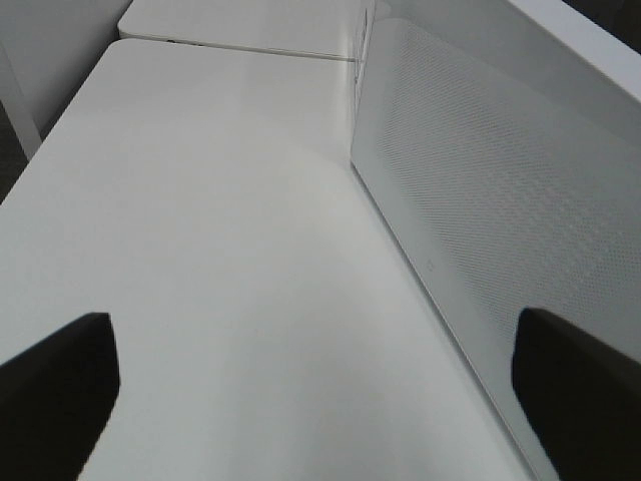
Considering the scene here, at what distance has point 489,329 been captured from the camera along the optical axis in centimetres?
35.5

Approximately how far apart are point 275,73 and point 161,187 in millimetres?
238

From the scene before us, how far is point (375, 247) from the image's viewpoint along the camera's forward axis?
0.452m

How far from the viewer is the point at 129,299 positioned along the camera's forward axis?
1.316 ft

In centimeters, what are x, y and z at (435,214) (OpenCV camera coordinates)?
(9.1, -0.3, 38.7)

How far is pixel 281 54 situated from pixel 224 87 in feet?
0.358

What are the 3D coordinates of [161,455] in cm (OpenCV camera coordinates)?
(-10.2, 15.3, 32.3)

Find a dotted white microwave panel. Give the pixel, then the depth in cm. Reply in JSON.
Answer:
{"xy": [481, 200], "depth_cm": 32.7}

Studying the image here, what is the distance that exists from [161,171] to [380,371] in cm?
29.4

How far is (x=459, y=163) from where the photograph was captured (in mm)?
342

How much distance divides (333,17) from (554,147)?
56.4cm

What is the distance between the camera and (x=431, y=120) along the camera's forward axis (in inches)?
14.39

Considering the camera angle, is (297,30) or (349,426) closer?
(349,426)

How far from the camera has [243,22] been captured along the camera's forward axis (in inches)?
28.52

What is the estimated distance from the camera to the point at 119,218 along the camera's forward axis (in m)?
0.458

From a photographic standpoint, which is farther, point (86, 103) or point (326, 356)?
point (86, 103)

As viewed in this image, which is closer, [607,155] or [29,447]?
[29,447]

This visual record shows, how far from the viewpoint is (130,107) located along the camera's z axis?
0.573m
